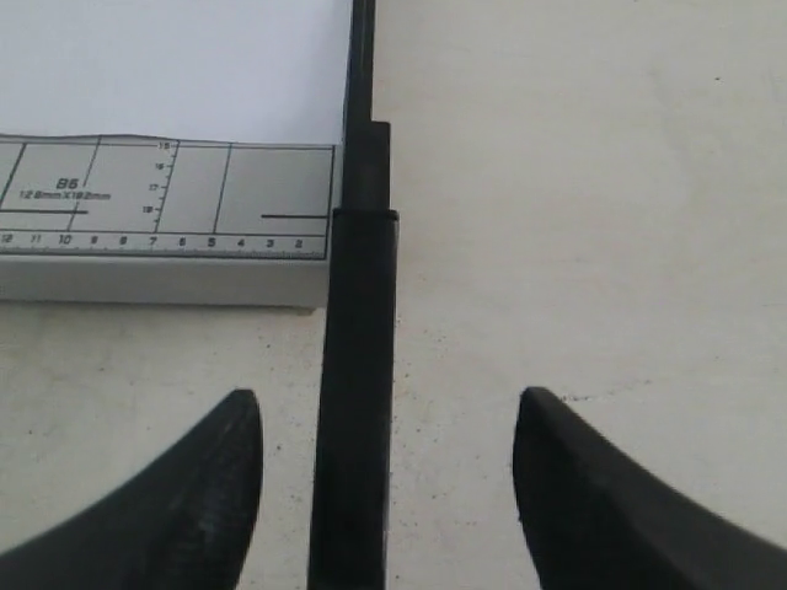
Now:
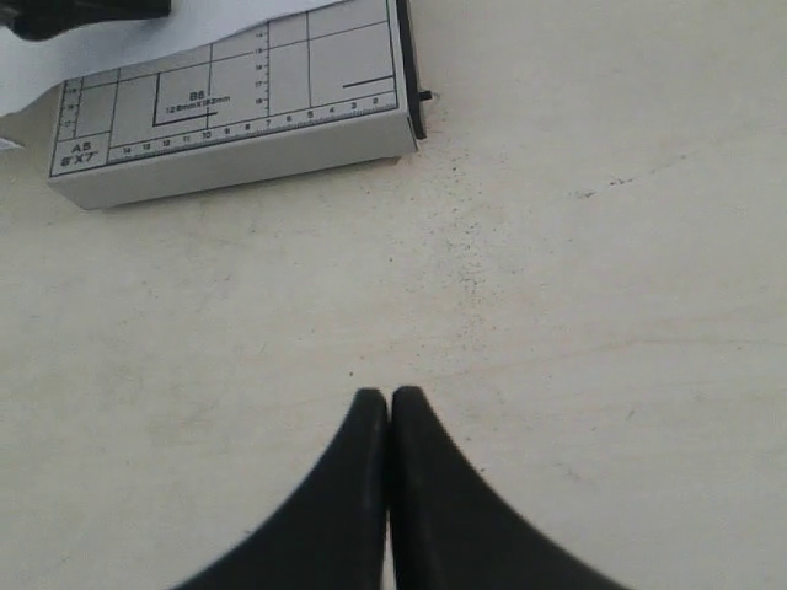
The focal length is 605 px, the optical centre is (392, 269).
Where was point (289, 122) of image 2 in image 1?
[181, 246]
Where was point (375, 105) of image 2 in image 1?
[298, 249]
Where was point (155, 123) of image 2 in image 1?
[1, 208]
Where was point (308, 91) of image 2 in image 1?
[215, 211]
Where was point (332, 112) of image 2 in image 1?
[241, 246]
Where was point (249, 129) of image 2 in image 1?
[124, 244]
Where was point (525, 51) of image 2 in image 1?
[483, 211]
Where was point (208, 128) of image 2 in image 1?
[69, 230]
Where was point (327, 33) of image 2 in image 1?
[256, 145]
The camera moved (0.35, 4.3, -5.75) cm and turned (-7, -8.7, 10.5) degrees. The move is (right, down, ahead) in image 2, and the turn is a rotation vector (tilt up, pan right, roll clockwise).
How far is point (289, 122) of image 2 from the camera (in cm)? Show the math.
In image 1: (181, 246)
Lens distortion: small
Corrected for the turn = (181, 246) rotated by (7, 8.7, -10.5) degrees = (271, 204)
Parallax in y = 204 - 122 = 82 px
Pixels from centre = 204 - 269 = -65 px
Depth = (focal length * move down - pixels from centre * move ahead) / parallax = (605 * 4.3 - (-65) * (-5.75)) / 82 = (2601.5 - 373.75) / 82 = 2227.75 / 82 = 27.2 cm
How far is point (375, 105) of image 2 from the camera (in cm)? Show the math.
In image 1: (298, 249)
Lens distortion: small
Corrected for the turn = (298, 249) rotated by (7, 8.7, -10.5) degrees = (381, 184)
Parallax in y = 184 - 105 = 79 px
Pixels from centre = 184 - 269 = -85 px
Depth = (focal length * move down - pixels from centre * move ahead) / parallax = (605 * 4.3 - (-85) * (-5.75)) / 79 = (2601.5 - 488.75) / 79 = 2112.75 / 79 = 26.7 cm
